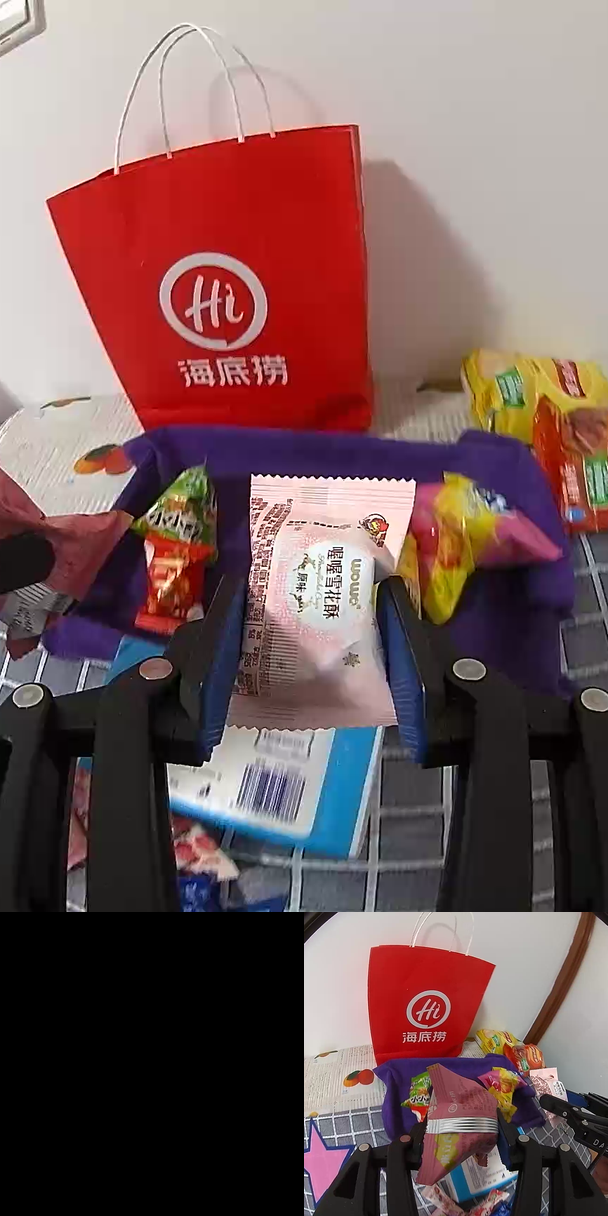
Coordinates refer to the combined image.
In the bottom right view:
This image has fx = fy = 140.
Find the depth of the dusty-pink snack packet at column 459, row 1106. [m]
0.086
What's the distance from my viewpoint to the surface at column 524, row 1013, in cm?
56.0
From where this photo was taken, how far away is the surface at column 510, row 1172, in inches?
6.6
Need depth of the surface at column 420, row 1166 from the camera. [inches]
2.4
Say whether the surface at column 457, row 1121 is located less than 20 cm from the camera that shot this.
Yes.
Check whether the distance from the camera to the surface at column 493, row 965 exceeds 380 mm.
No.
